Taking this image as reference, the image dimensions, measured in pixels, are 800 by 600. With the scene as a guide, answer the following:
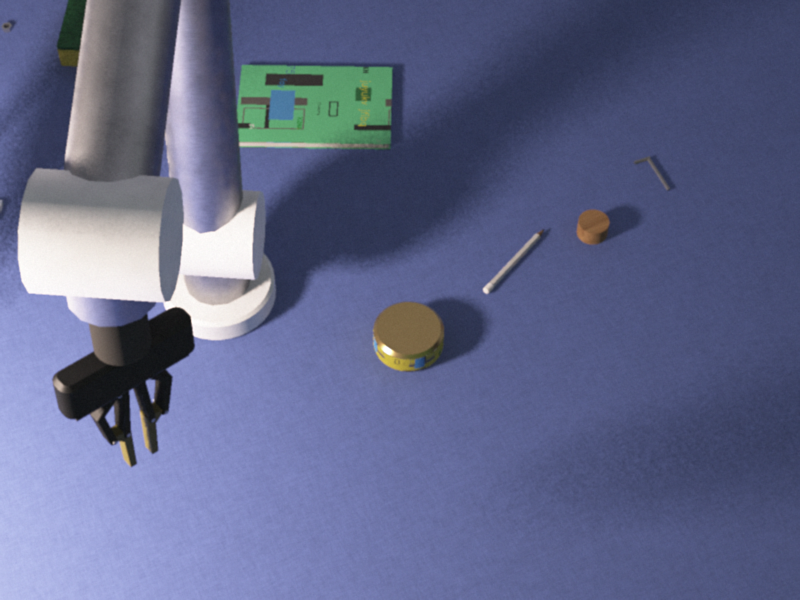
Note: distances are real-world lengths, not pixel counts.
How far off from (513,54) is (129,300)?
1.024 metres

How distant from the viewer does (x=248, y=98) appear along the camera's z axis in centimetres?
214.5

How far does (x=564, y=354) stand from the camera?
1913 millimetres

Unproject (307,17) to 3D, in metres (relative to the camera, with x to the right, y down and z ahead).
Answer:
(-0.132, -0.403, 2.253)

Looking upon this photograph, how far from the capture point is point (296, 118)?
2124mm

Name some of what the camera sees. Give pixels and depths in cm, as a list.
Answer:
- can (408, 336): 188.5 cm
- cylinder (592, 227): 200.0 cm

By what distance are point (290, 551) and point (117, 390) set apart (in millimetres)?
400

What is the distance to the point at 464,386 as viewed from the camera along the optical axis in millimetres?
1885

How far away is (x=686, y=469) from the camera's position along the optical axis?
181.9 cm

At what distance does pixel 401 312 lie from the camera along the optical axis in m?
1.905

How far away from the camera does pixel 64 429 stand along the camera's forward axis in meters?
1.847

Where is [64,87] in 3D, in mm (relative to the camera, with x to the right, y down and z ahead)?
(-461, -292, 2171)

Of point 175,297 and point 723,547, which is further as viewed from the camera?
point 175,297

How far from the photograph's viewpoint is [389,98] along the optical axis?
2.146 metres

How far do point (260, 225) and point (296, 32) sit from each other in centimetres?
47.1

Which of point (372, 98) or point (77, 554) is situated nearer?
point (77, 554)

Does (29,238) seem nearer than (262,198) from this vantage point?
Yes

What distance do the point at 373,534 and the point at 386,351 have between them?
0.229 m
